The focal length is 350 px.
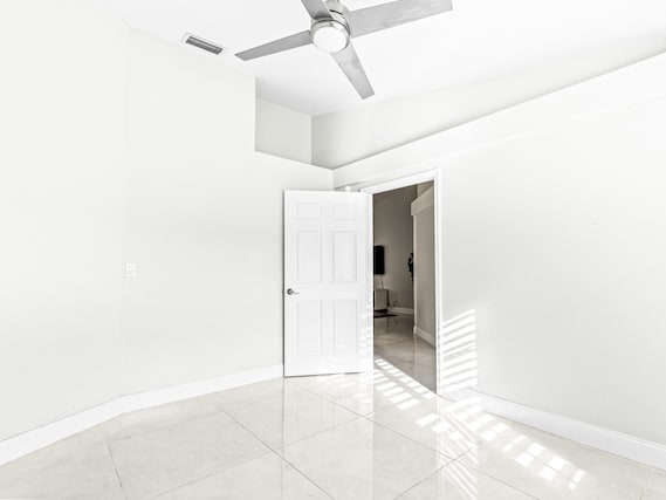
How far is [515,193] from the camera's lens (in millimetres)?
2715

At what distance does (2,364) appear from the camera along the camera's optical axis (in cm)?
218

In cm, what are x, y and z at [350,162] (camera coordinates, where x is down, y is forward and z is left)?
(-106, 422, -21)

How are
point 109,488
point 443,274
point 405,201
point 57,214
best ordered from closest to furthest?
1. point 109,488
2. point 57,214
3. point 443,274
4. point 405,201

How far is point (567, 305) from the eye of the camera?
95.4 inches

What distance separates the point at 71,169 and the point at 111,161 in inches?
12.0

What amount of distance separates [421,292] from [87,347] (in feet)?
15.5

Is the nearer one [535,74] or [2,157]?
[2,157]

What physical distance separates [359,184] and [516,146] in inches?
68.9

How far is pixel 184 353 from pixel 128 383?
47cm

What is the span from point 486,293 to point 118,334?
3.00 meters

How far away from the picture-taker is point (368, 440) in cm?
237

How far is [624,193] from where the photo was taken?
2203mm

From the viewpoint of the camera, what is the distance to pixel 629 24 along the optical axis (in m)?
2.18

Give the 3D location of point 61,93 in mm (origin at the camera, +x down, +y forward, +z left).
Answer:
(-1110, 2497, 1919)

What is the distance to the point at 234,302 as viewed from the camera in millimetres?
3508

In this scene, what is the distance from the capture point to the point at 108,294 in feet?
9.04

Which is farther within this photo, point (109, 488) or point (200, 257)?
point (200, 257)

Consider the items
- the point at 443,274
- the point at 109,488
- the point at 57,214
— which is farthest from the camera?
the point at 443,274

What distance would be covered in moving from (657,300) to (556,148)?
1167 mm

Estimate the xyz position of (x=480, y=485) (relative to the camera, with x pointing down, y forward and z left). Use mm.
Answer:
(1265, 1874, -794)

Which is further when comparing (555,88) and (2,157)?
(555,88)

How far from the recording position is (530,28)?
241 centimetres
